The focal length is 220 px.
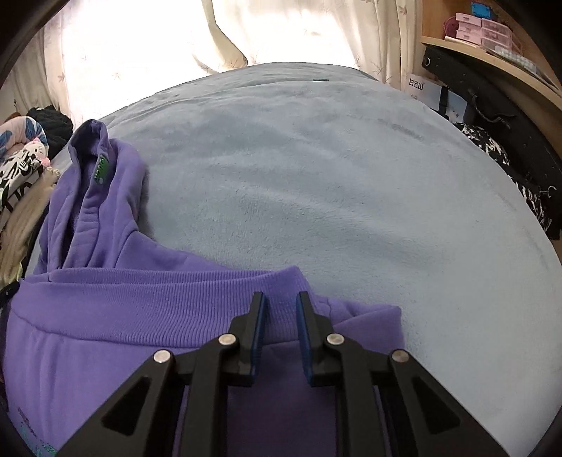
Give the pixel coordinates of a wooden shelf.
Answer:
[481, 54]

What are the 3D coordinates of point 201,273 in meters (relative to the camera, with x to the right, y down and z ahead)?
(-0.051, 0.020, 0.128)

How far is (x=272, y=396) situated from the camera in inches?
3.30

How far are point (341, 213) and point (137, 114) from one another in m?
0.655

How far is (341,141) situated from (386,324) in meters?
0.217

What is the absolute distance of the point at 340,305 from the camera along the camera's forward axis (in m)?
0.116

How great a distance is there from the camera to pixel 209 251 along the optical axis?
15.0cm

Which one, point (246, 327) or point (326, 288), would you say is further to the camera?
point (326, 288)

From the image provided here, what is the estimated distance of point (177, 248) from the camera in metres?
0.153

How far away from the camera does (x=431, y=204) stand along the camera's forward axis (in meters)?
0.168

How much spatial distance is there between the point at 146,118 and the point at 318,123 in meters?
0.408

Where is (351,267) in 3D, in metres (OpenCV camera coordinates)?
(0.046, 0.017, 0.137)

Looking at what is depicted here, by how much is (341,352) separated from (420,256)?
0.362 feet

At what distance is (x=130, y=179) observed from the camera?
0.575 feet

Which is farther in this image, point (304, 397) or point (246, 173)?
point (246, 173)

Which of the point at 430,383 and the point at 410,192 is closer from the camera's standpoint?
the point at 430,383

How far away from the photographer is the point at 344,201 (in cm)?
17.4

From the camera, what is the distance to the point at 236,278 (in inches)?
4.97
